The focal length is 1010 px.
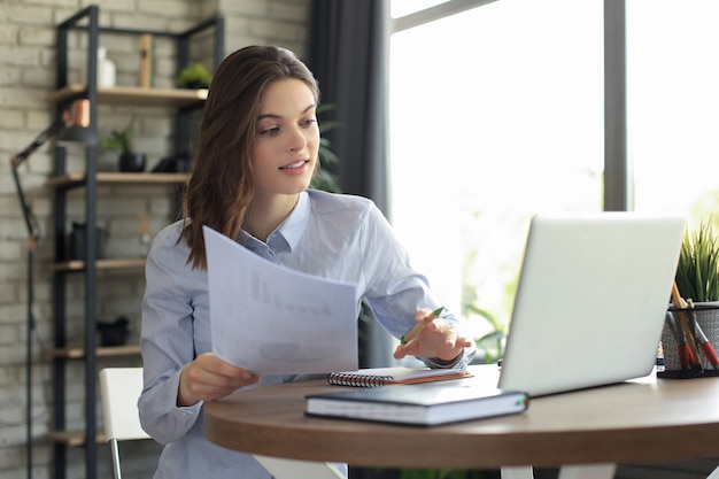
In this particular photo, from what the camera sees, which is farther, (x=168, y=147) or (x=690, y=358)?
(x=168, y=147)

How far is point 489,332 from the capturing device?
3.89 meters

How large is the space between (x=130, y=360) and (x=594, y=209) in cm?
217

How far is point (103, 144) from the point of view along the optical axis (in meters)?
4.33

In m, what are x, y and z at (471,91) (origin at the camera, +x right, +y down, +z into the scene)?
(0.45, -0.59, 4.03)

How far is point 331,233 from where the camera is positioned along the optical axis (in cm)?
186

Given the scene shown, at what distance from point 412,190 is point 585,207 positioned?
100 cm

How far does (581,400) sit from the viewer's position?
1.26 m

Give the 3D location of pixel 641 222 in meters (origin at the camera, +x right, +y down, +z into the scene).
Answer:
(0.38, -0.02, 1.36)

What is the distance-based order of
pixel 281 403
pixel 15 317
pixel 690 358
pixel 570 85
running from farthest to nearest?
pixel 15 317 > pixel 570 85 > pixel 690 358 > pixel 281 403

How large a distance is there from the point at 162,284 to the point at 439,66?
267 centimetres

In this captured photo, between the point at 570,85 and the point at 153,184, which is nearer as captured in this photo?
the point at 570,85

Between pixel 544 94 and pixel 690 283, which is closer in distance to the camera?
pixel 690 283

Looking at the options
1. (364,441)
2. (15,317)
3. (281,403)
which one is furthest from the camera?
(15,317)

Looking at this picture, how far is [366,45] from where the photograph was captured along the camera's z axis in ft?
13.9

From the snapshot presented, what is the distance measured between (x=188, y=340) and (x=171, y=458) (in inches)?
8.1

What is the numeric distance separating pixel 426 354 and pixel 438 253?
2615 millimetres

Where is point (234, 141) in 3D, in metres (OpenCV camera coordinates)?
(-0.21, -0.16, 1.70)

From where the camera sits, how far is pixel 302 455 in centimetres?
104

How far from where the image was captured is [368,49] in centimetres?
425

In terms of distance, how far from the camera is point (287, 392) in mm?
1459

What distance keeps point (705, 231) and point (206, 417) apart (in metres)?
0.96

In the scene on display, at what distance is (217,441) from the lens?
1.18 meters
